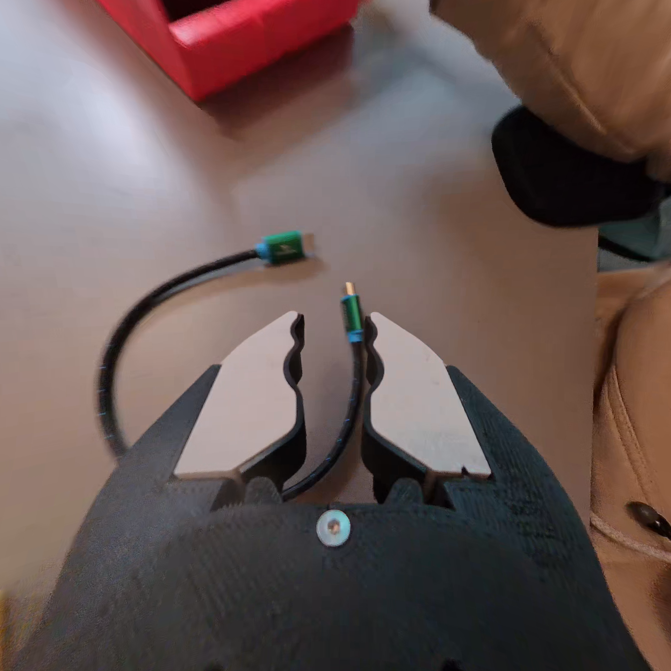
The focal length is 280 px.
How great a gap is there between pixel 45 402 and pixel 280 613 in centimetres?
21.2

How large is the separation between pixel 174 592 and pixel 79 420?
185 mm

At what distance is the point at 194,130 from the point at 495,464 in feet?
0.957

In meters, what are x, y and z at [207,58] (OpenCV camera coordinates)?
(-0.088, -0.190, 0.193)

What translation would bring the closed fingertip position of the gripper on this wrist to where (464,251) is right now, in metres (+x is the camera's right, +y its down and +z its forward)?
(0.110, -0.062, 0.096)

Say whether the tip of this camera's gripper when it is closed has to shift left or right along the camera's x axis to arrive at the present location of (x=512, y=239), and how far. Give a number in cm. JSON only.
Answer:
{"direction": "right", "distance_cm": 15.8}

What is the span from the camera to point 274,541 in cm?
4.8

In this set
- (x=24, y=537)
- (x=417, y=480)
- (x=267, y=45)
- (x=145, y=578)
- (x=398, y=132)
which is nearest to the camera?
(x=145, y=578)

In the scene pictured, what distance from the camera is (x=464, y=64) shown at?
0.285m

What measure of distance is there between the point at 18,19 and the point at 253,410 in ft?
1.246

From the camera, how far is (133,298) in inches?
7.51

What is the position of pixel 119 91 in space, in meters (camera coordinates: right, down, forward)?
(-0.170, -0.192, 0.221)

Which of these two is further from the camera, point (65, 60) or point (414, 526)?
point (65, 60)

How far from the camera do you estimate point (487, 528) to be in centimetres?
5.3

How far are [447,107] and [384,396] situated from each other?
0.317 metres

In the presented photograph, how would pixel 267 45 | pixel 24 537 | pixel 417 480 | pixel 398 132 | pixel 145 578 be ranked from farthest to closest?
pixel 398 132
pixel 267 45
pixel 24 537
pixel 417 480
pixel 145 578

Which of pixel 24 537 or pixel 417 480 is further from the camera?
pixel 24 537

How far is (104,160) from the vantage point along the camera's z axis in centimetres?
20.8

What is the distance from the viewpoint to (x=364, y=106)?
25.6 centimetres

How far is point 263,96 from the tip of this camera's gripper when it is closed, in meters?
0.227

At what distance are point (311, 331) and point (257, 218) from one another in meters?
0.098

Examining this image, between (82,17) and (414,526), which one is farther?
(82,17)

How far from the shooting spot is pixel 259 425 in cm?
7.3

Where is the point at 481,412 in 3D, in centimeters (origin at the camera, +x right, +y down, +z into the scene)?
(4.0, 2.1, 7.7)

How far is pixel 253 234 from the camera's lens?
214 millimetres

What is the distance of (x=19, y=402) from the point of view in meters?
0.168

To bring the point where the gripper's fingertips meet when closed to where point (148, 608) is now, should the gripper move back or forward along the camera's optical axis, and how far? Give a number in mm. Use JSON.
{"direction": "back", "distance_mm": 103}
